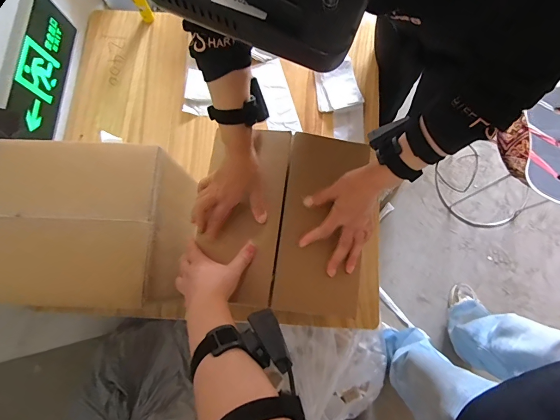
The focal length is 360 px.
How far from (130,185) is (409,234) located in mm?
995

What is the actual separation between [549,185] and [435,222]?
1.475 feet

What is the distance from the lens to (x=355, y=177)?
1.700 ft

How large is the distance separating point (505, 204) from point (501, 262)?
0.714 ft

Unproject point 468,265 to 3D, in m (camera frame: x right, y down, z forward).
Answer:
(0.679, 0.198, 1.260)

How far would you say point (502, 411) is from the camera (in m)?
0.427

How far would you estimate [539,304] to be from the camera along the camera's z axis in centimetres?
121.3

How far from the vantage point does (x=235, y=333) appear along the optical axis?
0.396m

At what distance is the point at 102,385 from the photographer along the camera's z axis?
0.963m

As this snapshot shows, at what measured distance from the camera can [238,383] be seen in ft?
1.149

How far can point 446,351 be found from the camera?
122.5 cm

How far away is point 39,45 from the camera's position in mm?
786

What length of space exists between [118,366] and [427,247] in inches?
40.84

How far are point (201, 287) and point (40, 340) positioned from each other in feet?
1.966

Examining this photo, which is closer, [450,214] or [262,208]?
[262,208]

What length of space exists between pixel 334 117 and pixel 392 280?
672 millimetres

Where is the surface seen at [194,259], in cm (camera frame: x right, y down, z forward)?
(-12.7, 7.3, 54.9)

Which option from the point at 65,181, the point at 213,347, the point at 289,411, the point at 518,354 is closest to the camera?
the point at 289,411

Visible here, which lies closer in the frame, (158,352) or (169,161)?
(169,161)

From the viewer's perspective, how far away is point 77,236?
0.586 m

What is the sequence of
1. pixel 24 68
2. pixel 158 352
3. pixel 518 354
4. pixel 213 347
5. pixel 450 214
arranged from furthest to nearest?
pixel 450 214 → pixel 158 352 → pixel 24 68 → pixel 518 354 → pixel 213 347

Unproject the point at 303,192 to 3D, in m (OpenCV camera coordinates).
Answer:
(0.037, -0.028, 0.557)

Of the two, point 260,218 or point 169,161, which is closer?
point 260,218
